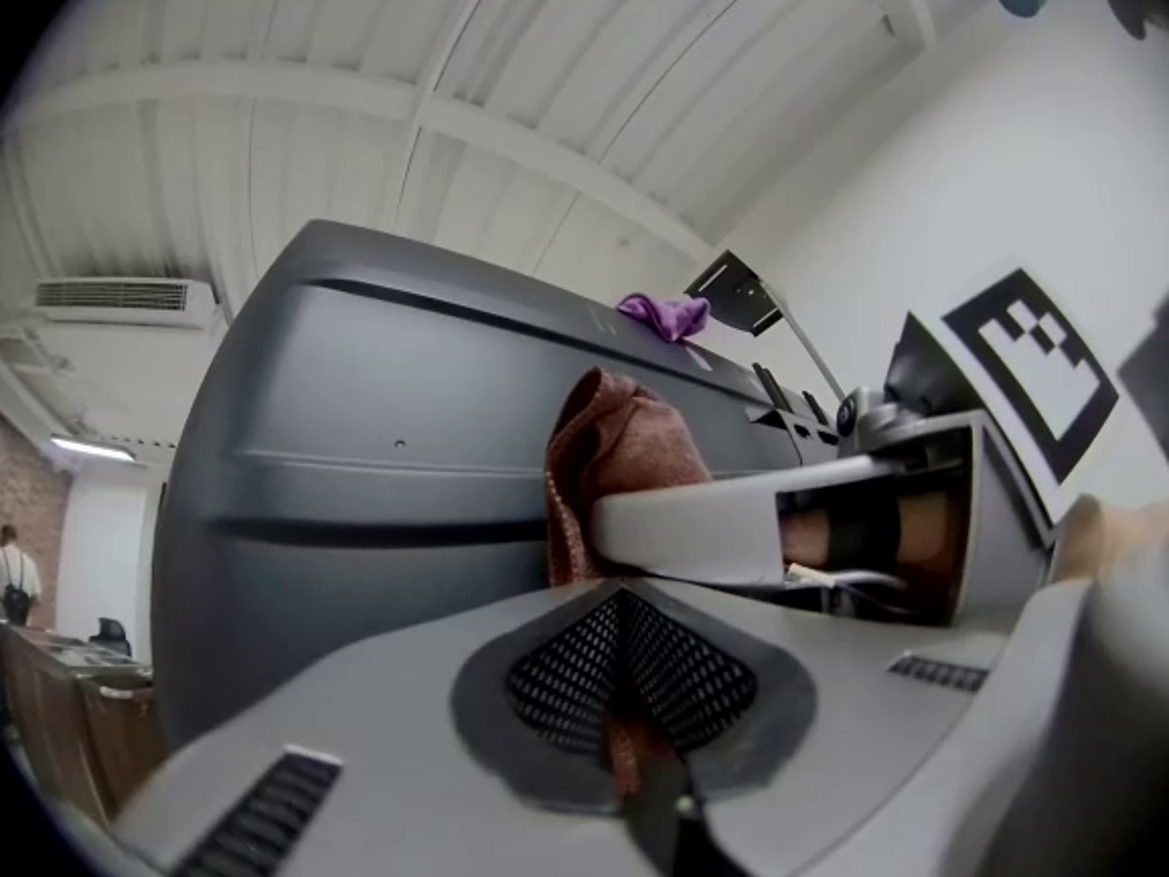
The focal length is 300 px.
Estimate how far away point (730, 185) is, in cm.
126.1
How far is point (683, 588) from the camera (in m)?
0.095
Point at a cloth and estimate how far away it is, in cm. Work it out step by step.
Position in the image: (612, 456)
Edges: (547, 519), (670, 405)
Apparent size = sqrt((670 - 547)^2 + (519 - 405)^2) = 168 px
Actual size: about 7.2 cm
Distance = focal length * actual size / apparent size = 300 * 7.2 / 168 = 12.9 cm
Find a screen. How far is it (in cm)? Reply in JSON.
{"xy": [351, 468], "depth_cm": 10.6}
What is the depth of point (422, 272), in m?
0.194
